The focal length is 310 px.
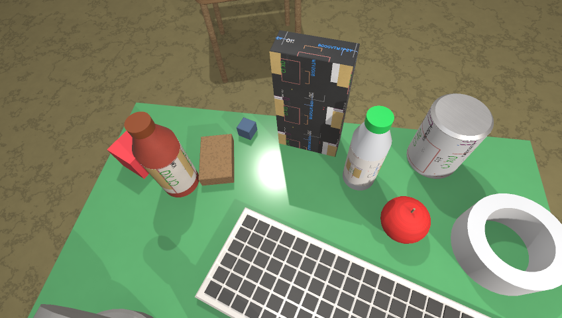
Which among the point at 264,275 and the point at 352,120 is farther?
the point at 352,120

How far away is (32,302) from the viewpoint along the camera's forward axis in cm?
110.1

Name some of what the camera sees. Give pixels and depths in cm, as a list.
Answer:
- cube [246,128]: 49.5 cm
- box [217,159]: 47.1 cm

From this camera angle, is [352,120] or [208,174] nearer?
[208,174]

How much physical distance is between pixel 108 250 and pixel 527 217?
55.2 cm

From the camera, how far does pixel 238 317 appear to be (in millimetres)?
368

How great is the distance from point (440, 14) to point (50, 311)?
210.6 cm

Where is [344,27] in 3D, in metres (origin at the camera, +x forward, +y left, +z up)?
(1.758, -0.363, 0.747)

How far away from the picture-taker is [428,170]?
17.48 inches

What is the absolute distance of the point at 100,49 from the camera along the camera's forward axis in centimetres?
177.0

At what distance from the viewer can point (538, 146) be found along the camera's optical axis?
131.3cm

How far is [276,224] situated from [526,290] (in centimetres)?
29.4

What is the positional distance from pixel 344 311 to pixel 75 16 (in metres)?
2.343

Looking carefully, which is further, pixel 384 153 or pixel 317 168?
pixel 317 168

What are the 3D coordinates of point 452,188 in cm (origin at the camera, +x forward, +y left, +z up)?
(45.2, -25.1, -4.3)

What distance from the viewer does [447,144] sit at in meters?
0.385

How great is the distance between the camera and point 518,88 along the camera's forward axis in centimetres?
147.4

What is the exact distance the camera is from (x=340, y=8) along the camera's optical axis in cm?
184.7
